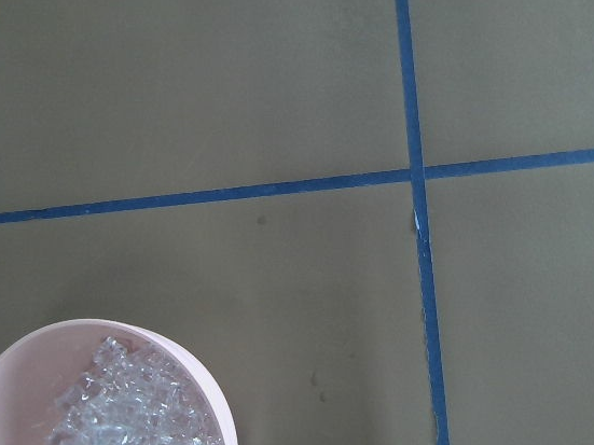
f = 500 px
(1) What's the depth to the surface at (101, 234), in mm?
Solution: 446 mm
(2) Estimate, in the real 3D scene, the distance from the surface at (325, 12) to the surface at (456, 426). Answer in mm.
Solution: 351 mm
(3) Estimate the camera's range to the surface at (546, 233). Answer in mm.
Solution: 375 mm
